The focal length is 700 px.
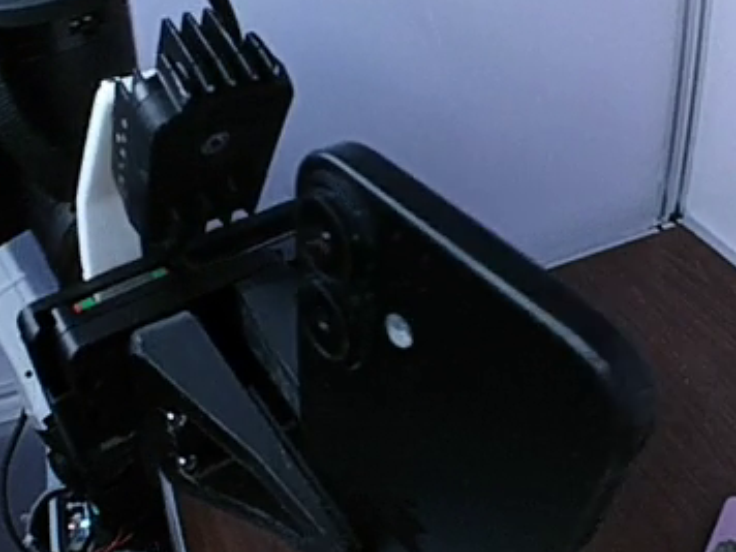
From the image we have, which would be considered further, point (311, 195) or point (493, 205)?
point (493, 205)

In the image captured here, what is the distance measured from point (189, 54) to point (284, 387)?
0.296 feet

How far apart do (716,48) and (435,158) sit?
0.387 meters

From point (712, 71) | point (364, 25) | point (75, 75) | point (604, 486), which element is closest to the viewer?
point (604, 486)

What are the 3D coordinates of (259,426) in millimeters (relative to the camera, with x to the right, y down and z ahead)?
(-27, 38, 171)

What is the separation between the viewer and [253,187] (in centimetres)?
17.7

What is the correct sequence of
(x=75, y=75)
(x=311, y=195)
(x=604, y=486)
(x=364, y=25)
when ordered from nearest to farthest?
(x=604, y=486) → (x=311, y=195) → (x=75, y=75) → (x=364, y=25)

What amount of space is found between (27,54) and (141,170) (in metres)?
0.093

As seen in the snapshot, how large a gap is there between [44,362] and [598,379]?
0.155 metres

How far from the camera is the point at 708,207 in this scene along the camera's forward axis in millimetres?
867

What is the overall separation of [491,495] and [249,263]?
0.368ft

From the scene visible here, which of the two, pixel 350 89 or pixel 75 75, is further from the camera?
pixel 350 89

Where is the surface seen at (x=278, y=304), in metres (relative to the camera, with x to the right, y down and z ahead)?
(-0.025, 0.008, 0.193)

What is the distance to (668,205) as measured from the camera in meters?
0.924

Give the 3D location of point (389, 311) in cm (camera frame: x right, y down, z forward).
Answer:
(0.3, 0.6, 11.2)

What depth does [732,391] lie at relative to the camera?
645 mm

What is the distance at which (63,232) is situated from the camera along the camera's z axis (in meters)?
0.234

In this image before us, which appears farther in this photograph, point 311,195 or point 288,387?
point 288,387

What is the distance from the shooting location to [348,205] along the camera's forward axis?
0.355 feet

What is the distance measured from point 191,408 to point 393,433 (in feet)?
0.223

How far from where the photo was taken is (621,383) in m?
0.080

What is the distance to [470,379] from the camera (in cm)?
10.2

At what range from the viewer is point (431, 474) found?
0.399 ft
